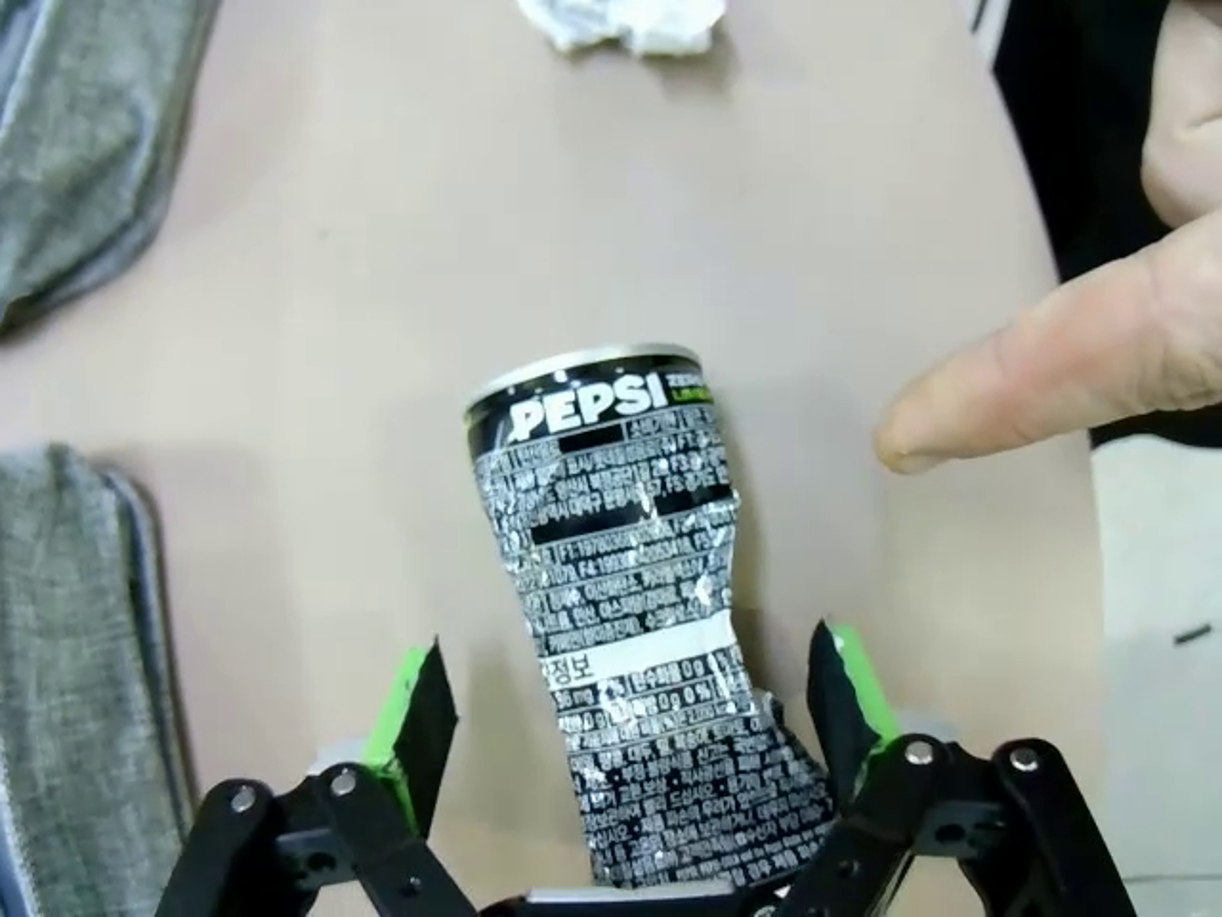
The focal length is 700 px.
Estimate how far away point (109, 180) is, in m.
0.186
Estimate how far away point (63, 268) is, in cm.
19.8
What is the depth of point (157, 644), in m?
0.186
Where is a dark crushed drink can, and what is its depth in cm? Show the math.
Position in the image: (608, 495)
Edge pixels: (538, 656), (730, 599)
Span in the image = sqrt((730 - 538)^2 + (656 - 599)^2) = 200 px
Real span: about 3.5 cm
Depth = focal length * real span / span in the image = 700 * 3.5 / 200 = 12.2 cm
